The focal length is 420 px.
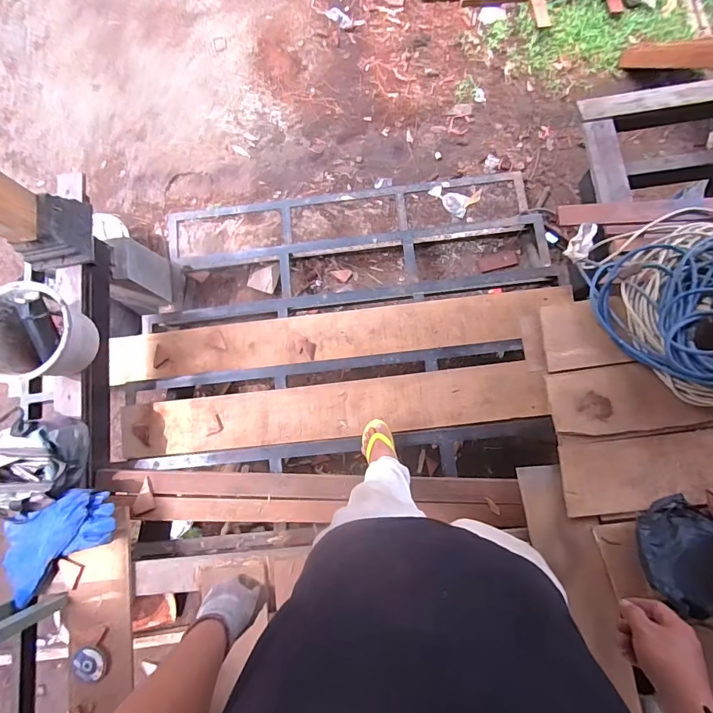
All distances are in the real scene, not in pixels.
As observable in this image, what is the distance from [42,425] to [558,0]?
9.429 ft

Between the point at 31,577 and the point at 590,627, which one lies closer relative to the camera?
the point at 590,627

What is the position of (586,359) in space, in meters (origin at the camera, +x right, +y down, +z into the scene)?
(0.632, 0.007, 1.160)

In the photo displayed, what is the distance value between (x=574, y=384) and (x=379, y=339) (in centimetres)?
71.4

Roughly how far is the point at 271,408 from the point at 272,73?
172.6cm

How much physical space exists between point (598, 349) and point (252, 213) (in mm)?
1580

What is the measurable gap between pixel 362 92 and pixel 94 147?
1.39m

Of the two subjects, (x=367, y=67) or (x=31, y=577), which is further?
(x=367, y=67)

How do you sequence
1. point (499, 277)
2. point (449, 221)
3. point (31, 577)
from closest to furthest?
point (31, 577) < point (499, 277) < point (449, 221)

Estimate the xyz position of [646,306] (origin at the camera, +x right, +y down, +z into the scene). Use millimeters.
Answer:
(761, -132, 1110)

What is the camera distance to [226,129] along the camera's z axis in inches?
83.86

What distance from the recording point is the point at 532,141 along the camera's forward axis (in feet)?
6.68

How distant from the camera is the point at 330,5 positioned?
2189 mm

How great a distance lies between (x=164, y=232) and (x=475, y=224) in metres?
1.47

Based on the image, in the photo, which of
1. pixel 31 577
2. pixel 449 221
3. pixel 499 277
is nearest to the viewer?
pixel 31 577

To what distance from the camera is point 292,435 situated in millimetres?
1474

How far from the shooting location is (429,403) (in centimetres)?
147.3

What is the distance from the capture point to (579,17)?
2.10 metres

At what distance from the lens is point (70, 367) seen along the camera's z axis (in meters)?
1.28

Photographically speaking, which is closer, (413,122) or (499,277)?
(499,277)

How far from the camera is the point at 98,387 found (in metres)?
1.41

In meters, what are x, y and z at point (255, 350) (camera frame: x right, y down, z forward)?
(-0.389, -0.025, 1.629)

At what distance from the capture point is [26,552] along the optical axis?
121.0 cm
